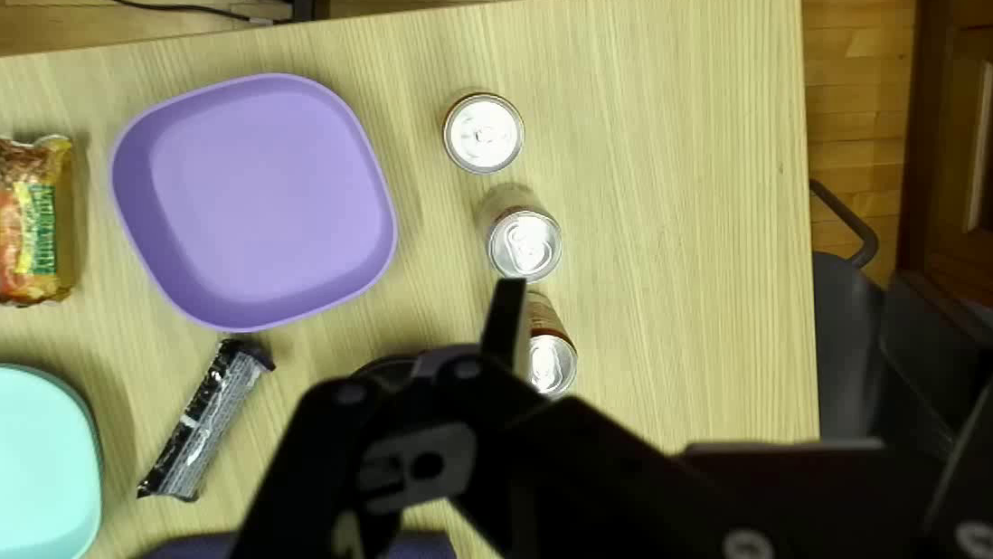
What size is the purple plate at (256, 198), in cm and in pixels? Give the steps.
Actual span ≈ 18.7 cm
Edge pixels: (207, 86), (300, 318)
Apparent span = √((300 − 207)² + (318 − 86)²) = 250 px
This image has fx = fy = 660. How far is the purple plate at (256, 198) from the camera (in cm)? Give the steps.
Distance from the camera = focal length × actual span ÷ apparent span = 660 × 18.7 ÷ 250 = 49.4 cm
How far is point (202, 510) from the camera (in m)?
0.567
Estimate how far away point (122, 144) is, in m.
0.467
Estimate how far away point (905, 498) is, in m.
0.084
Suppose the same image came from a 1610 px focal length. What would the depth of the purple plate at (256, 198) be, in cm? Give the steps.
Distance from the camera = focal length × actual span ÷ apparent span = 1610 × 18.7 ÷ 250 = 120.4 cm
